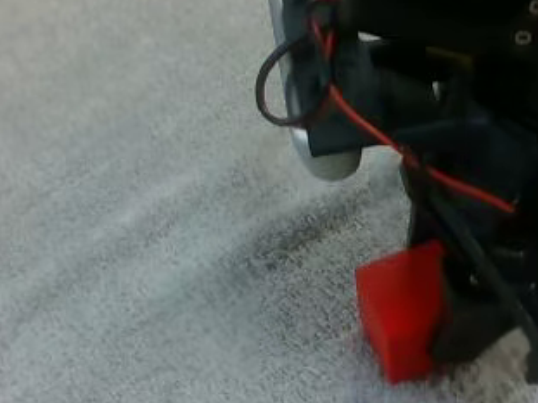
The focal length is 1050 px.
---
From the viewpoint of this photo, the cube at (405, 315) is 415 mm away.
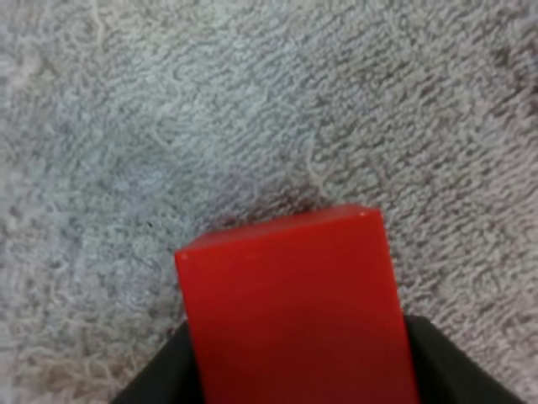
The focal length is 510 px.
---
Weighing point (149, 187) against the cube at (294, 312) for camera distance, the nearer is the cube at (294, 312).
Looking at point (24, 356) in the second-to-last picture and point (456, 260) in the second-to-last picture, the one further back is point (24, 356) in the second-to-last picture.
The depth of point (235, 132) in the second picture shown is 123 mm.
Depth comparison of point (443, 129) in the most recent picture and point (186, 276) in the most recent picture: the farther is point (443, 129) in the most recent picture.
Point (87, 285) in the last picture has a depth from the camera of 125 mm.
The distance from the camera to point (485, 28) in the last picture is 121 mm.
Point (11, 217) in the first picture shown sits 529 mm from the camera.
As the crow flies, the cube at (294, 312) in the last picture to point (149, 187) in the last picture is 53 mm.
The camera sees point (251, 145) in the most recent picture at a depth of 121 mm.
